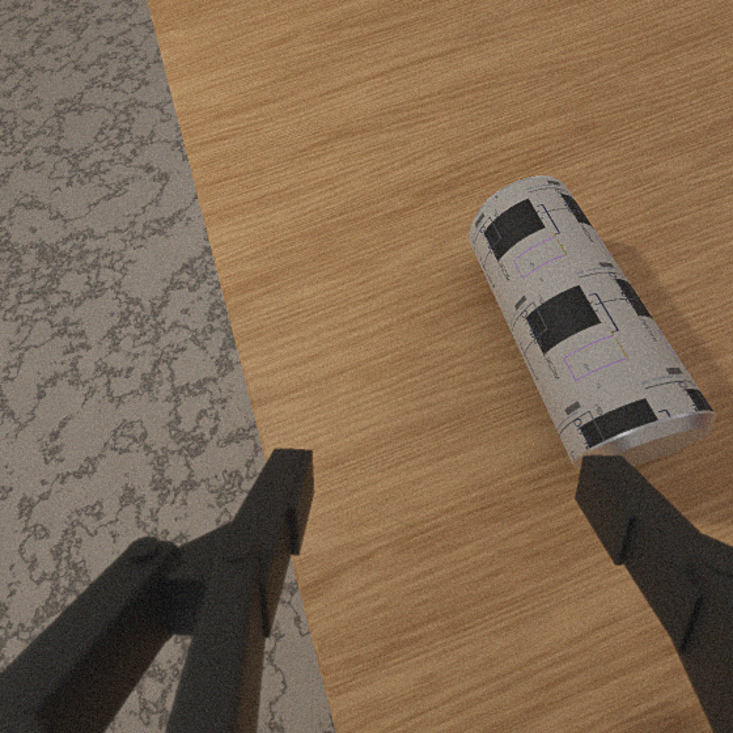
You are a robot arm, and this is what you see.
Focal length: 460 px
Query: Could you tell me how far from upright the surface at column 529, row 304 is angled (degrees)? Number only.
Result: 35
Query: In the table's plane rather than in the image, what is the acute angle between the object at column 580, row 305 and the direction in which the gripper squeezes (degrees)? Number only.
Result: 75
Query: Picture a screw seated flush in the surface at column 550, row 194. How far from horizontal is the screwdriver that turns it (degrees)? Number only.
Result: 76
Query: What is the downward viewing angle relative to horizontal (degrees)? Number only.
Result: 62
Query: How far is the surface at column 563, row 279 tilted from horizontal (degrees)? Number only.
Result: 18
